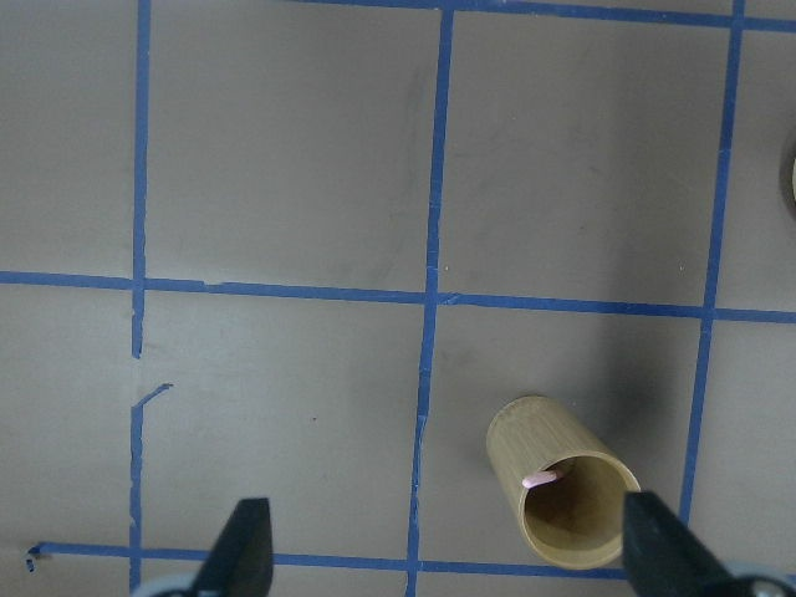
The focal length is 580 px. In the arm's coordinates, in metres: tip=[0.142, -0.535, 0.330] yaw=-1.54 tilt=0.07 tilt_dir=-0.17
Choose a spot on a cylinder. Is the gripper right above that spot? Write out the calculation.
Cylinder: pixel (570, 515)
Where the gripper would land: (410, 350)
Error right in the picture ≈ 0.117 m
Error up in the picture ≈ -0.123 m
Picture right, in the arm's axes = (cos(yaw), sin(yaw)) = (cos(-1.54), sin(-1.54)) = (0.031, -1.000)
Picture up, in the arm's axes = (-sin(yaw), cos(yaw)) = (1.000, 0.031)
Move = error right × picture right + error up × picture up = 0.117 × (0.031, -1.000) + (-0.123) × (1.000, 0.031) = (-0.119, -0.121) m
Target = tip + move = (0.142, -0.535) + (-0.119, -0.121) = (0.023, -0.656) m
Distance to move = √((-0.119)² + (-0.121)²) = 0.170 m
Lined up (within 0.02 m)? 0.170 ≥ 0.02, so no
